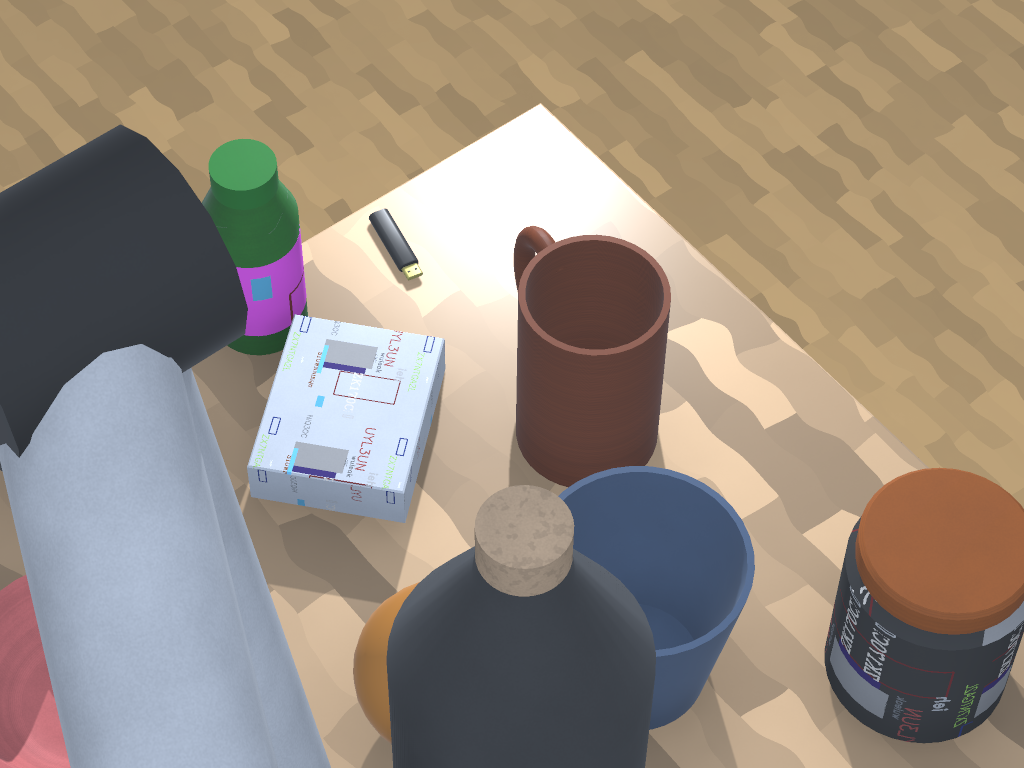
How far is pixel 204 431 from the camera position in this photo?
2.274 feet

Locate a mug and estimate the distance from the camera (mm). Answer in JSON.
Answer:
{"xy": [580, 387], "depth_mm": 1079}

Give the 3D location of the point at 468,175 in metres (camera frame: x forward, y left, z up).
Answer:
(1.251, 0.022, 0.103)

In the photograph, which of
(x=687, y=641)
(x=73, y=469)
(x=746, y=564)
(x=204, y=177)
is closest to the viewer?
(x=73, y=469)

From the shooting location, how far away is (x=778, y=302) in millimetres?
2386

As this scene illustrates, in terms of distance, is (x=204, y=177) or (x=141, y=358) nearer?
(x=141, y=358)

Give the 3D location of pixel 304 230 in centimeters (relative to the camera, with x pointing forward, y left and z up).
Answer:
(243.3, 20.0, 14.8)

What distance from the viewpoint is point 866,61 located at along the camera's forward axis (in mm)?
2569

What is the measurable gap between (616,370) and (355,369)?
14.0 cm

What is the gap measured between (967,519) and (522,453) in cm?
22.8

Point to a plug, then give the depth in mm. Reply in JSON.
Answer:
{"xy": [395, 243], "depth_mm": 1217}

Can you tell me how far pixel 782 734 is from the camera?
3.511 feet

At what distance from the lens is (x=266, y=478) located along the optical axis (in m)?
1.122

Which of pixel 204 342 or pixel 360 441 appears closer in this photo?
pixel 204 342

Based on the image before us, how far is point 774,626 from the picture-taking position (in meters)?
1.101

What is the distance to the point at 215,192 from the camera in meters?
1.110

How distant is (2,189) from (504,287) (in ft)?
4.431

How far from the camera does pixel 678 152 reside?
2.495 metres

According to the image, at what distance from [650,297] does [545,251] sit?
0.169ft
